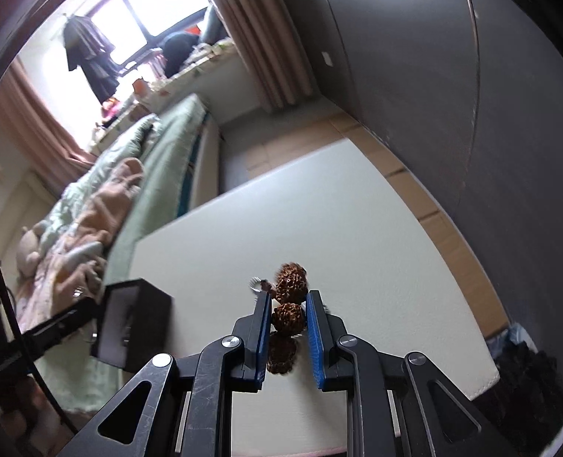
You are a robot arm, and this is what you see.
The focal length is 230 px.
Query: How far is the brown beads from where the picture was taken? Answer "null" if you can't see it.
Result: Approx. 11.2 cm
Query: How far off is the spot at pixel (358,325) from the spot at pixel (466,334)?
Result: Approx. 10.4 cm
